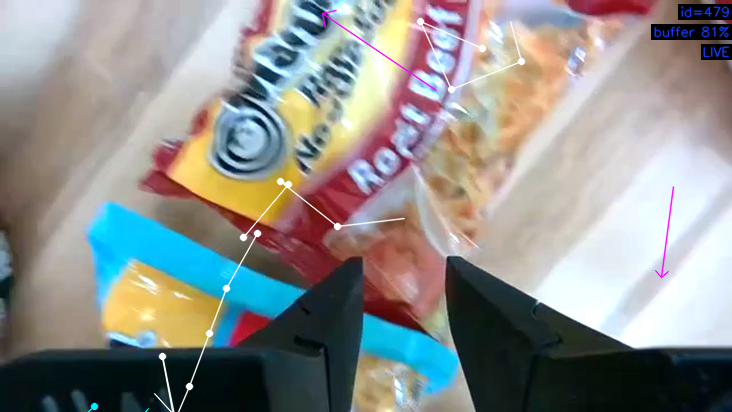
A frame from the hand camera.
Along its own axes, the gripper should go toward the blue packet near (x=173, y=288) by 6.5cm to the left and 0.1cm down.
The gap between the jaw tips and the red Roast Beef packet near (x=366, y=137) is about 4.1cm.
